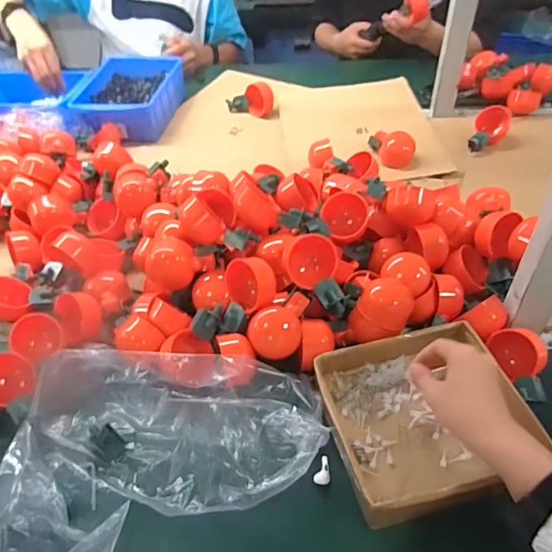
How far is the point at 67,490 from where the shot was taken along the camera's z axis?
46.5 cm

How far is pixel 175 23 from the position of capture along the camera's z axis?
1.423m

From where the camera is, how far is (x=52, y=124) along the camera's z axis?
101.6 centimetres

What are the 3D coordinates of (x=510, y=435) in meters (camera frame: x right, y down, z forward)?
(0.199, 0.137, 0.394)

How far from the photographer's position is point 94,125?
1.054 metres

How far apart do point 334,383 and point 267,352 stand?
0.087m

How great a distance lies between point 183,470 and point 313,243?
0.301m

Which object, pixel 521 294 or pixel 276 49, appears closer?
pixel 521 294

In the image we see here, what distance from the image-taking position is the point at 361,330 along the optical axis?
0.578 meters

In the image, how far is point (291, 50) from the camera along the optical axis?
2.163 meters

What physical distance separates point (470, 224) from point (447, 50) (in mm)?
481

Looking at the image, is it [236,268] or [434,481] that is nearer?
[434,481]

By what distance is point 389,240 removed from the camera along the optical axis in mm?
687

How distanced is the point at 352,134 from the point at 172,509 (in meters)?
0.801

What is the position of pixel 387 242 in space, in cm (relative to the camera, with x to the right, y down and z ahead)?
(15.4, -3.9, 68.7)

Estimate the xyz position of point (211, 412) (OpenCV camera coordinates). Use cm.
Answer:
(-7.4, 15.9, 53.7)

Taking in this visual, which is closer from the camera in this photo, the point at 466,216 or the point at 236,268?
the point at 236,268

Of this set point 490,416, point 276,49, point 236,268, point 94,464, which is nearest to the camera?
point 490,416

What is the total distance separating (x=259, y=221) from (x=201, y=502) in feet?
1.142

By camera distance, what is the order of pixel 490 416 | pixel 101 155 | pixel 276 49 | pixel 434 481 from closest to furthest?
1. pixel 490 416
2. pixel 434 481
3. pixel 101 155
4. pixel 276 49

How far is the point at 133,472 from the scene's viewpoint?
49.3 cm

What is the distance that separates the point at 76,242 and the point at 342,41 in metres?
1.070

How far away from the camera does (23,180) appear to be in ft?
2.673
